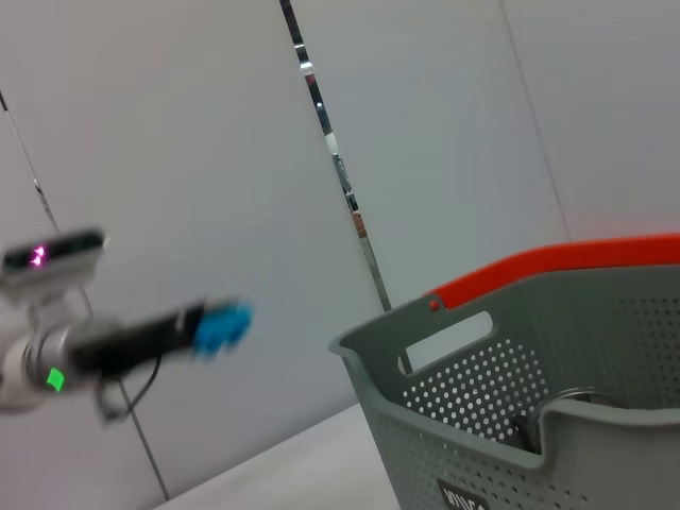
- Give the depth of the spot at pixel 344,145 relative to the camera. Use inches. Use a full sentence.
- The estimated depth of the spot at pixel 344,145 from the camera is 37.9 in.
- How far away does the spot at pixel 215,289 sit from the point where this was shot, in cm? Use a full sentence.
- The spot at pixel 215,289 sits 91.8 cm from the camera.
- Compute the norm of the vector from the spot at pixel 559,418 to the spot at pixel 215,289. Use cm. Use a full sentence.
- In the real scene, the spot at pixel 559,418 and the spot at pixel 215,289 are separated by 68.6 cm, point to point.
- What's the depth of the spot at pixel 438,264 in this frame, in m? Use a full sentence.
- Seen from the camera, the spot at pixel 438,264 lies at a depth of 0.861 m.
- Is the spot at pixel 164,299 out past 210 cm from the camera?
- no
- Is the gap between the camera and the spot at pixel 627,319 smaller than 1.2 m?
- yes
